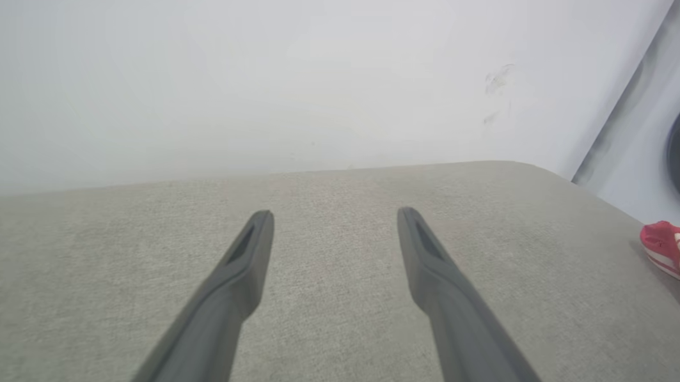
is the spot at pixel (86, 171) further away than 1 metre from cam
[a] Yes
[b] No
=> [b] No
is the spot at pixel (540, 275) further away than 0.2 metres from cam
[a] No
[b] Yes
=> [b] Yes
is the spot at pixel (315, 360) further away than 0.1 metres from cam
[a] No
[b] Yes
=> [b] Yes
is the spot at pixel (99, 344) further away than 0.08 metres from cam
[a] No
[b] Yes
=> [b] Yes
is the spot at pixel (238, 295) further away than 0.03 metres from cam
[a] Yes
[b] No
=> [a] Yes
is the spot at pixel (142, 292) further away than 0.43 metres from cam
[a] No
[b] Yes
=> [a] No
